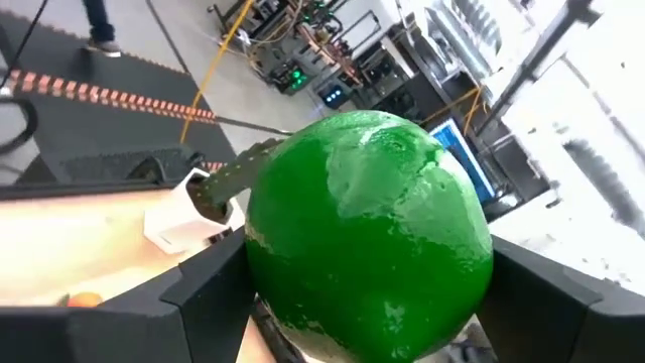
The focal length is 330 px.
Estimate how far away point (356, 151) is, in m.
0.08
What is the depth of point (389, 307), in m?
0.07
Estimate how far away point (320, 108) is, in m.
5.78
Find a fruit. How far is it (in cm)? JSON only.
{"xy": [370, 247], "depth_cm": 7.1}
